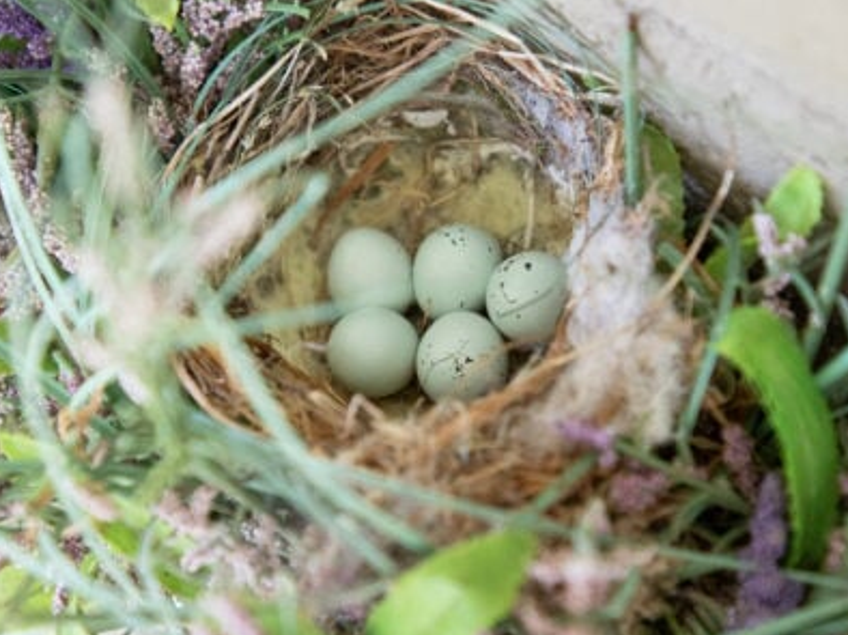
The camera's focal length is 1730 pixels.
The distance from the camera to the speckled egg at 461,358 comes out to 13.4 in.
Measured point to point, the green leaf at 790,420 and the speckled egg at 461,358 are 3.7 in apart.
